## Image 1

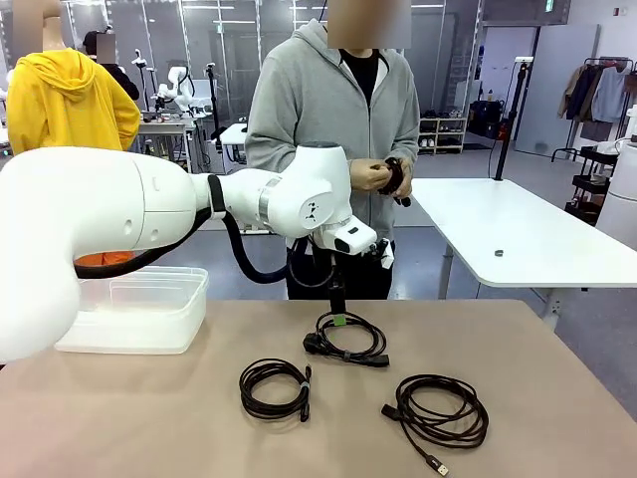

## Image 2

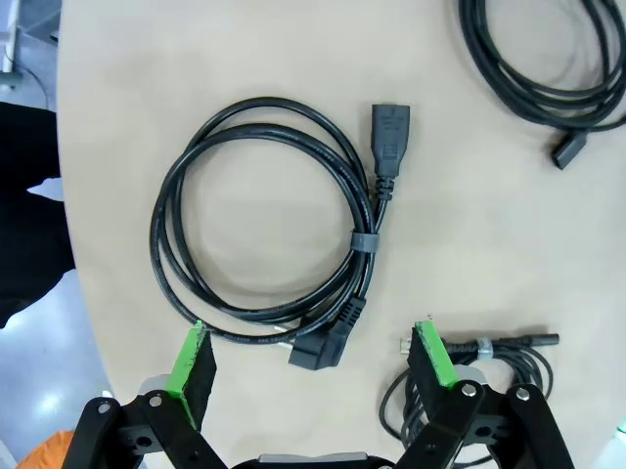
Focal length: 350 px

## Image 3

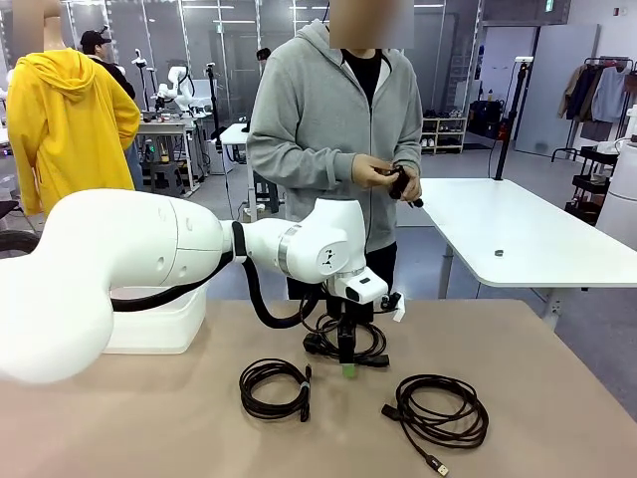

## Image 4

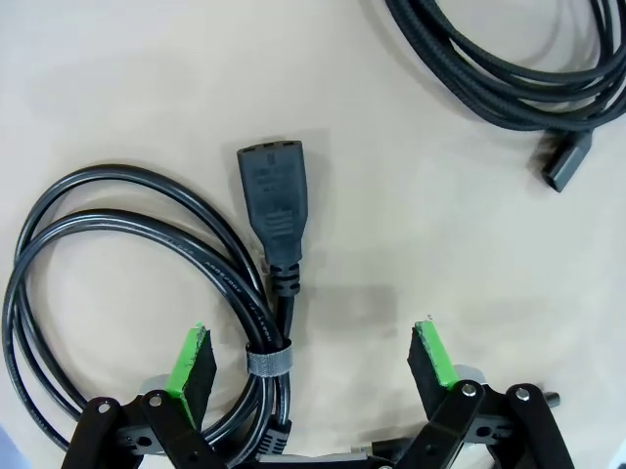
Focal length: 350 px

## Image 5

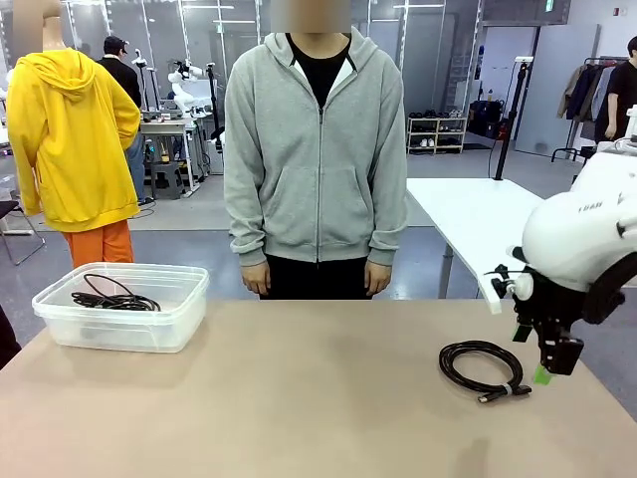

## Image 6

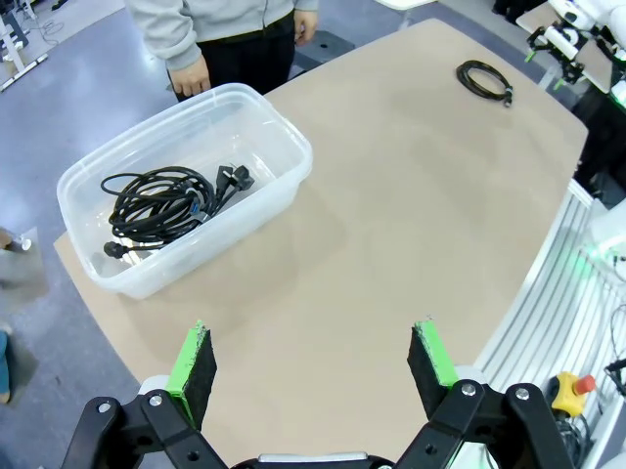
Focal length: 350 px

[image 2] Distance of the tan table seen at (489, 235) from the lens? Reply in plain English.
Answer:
The camera's distance to the tan table seen at (489, 235) comes out to 23.2 centimetres.
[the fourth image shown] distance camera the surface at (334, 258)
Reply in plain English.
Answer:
The range from the camera to the surface at (334, 258) is 14.8 centimetres.
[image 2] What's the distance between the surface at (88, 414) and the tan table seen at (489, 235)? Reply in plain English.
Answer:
Measured point to point, the surface at (88, 414) and the tan table seen at (489, 235) are 25.1 centimetres apart.
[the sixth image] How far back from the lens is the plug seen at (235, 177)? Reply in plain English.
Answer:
The scene depth at the plug seen at (235, 177) is 50.7 centimetres.
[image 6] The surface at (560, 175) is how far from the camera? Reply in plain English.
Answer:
Looking through the camera, the surface at (560, 175) is about 67.4 centimetres away.
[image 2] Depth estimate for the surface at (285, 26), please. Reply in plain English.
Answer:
From the look of it, the surface at (285, 26) is 20.3 centimetres from the camera.
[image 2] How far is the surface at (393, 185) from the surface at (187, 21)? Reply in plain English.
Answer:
The actual distance between the surface at (393, 185) and the surface at (187, 21) is close to 18.3 centimetres.
